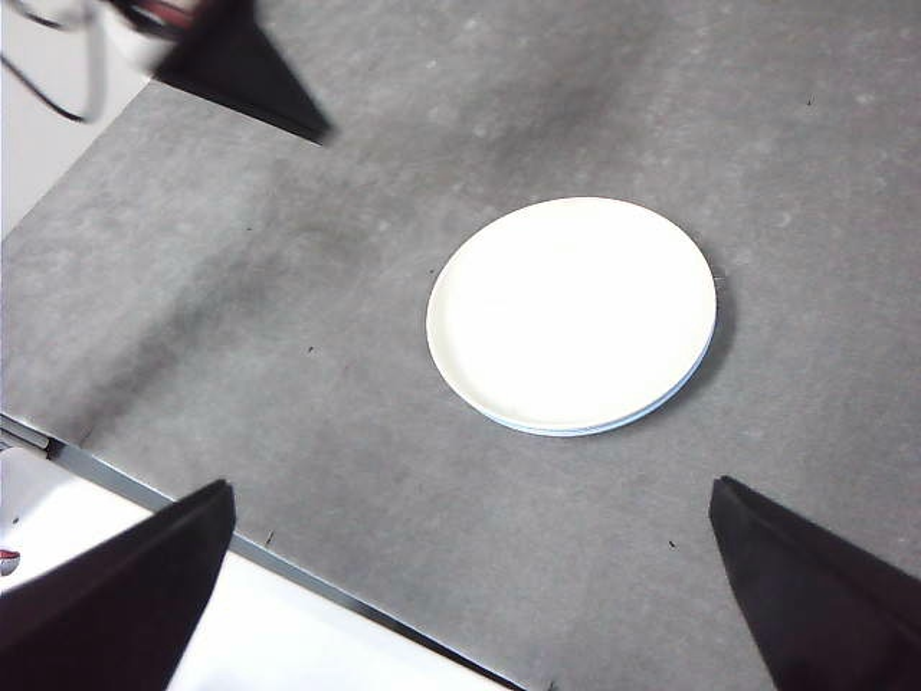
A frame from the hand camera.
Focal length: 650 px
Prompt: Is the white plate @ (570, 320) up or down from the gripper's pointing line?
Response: Down

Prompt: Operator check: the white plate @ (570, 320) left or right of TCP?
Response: Right

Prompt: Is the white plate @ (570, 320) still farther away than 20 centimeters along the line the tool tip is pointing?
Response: Yep

